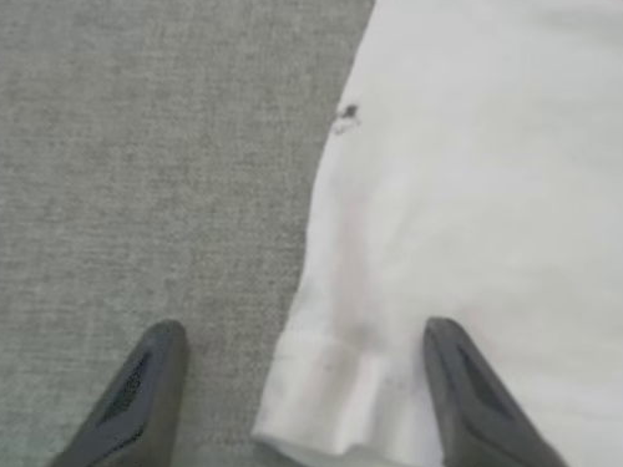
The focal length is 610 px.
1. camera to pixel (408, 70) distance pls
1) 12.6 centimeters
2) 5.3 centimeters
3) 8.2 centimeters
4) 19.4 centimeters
1
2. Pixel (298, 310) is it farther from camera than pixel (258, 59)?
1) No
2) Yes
1
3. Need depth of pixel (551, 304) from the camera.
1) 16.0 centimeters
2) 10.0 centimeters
2
